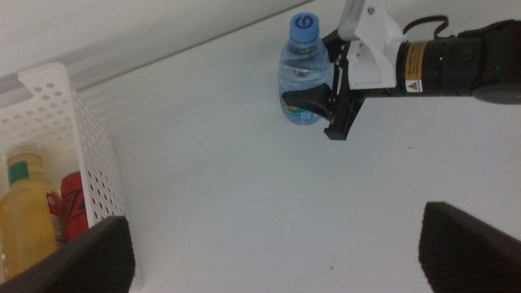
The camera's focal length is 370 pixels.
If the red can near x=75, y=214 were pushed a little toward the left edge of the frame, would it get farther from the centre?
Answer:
Yes
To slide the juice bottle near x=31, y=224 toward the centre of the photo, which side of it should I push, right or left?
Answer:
Left
